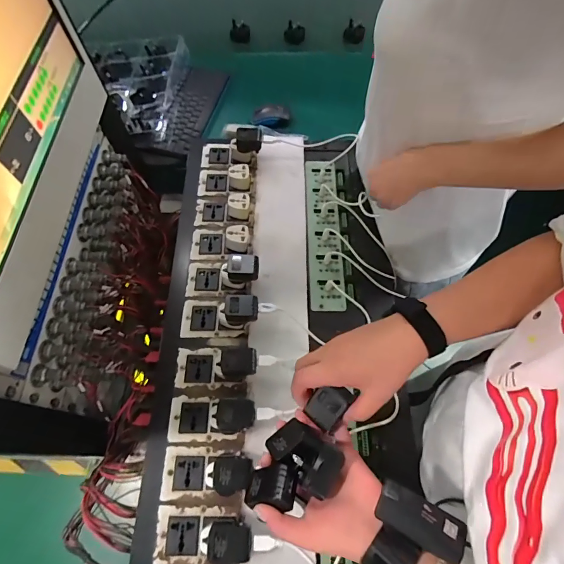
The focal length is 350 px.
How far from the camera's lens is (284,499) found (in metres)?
0.33

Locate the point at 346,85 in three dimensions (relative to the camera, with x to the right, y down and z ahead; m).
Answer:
(0.164, -0.496, 0.888)

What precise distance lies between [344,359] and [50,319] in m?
0.43

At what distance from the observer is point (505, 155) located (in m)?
0.35

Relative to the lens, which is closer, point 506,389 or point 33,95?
point 506,389

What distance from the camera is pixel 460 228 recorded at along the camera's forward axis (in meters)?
0.55

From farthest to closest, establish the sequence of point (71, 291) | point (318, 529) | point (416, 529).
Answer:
point (71, 291) > point (318, 529) > point (416, 529)

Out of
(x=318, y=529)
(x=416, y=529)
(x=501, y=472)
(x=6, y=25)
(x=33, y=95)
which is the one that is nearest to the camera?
(x=501, y=472)

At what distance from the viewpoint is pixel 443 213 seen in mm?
533

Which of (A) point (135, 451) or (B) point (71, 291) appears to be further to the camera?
(A) point (135, 451)

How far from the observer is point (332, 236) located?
652 millimetres

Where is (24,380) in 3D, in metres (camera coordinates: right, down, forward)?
(-0.331, 0.126, 0.452)

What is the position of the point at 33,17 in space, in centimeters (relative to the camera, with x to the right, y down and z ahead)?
(-41.6, -44.2, 58.7)

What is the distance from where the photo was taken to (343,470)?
13.93 inches

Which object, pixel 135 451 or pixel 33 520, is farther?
pixel 33 520

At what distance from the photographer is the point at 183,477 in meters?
0.48

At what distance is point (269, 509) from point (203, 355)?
26.2 centimetres

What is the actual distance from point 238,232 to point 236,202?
0.205 feet

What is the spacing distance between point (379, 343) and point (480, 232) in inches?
13.43

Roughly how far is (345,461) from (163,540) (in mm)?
277

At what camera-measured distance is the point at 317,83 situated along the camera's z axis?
0.90 meters

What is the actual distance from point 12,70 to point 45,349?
50.9 centimetres

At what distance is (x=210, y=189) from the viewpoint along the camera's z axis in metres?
0.69
